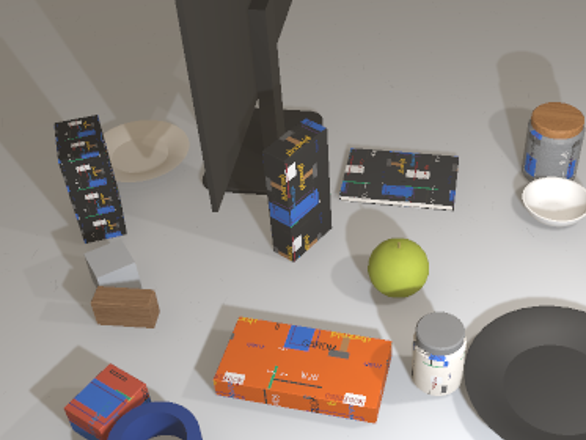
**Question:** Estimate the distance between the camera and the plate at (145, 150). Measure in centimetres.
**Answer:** Looks like 146.1cm.

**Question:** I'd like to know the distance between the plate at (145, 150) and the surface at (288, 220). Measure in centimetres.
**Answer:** ~37.8cm

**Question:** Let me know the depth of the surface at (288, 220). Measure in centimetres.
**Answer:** About 119.4cm from the camera.

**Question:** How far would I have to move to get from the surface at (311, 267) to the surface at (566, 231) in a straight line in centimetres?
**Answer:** The distance is about 38.3cm.

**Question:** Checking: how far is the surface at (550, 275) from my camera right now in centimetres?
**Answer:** Somewhere near 119.6cm.

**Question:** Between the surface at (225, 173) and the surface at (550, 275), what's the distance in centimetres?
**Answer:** They're about 47.7cm apart.

